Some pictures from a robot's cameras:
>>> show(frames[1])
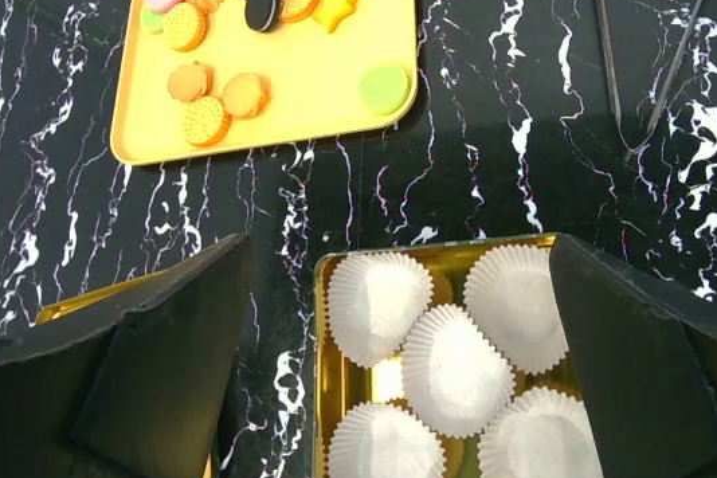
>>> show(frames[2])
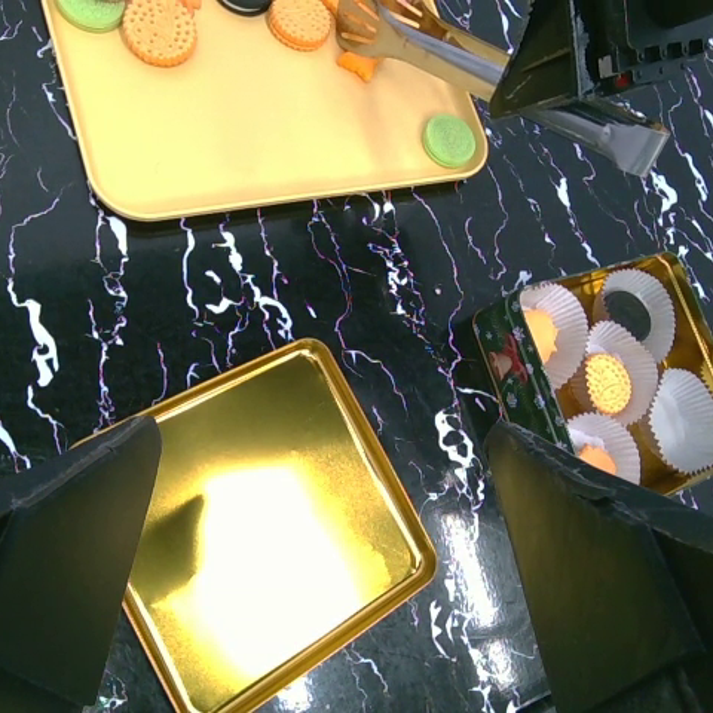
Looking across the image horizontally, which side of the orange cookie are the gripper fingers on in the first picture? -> right
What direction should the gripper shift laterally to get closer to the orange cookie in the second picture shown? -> left
